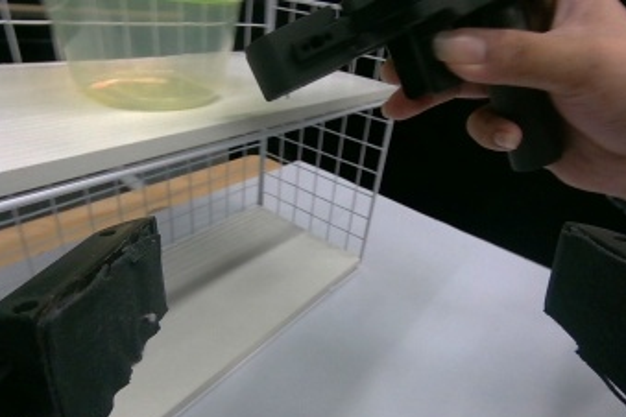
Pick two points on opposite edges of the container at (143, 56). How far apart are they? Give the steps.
Physical size ~ 8.0 cm
Edge pixels: (61, 55), (228, 55)
Size in the image = 228 - 61 = 167 px
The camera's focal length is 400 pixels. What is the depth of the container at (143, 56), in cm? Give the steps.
Depth = focal length * physical size / size in the image = 400 * 8.0 / 167 = 19.2 cm
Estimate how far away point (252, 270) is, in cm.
39.6
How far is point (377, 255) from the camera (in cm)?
47.1
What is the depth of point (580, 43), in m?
0.158
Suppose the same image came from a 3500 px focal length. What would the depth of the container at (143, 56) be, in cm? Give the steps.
Depth = focal length * physical size / size in the image = 3500 * 8.0 / 167 = 167.7 cm
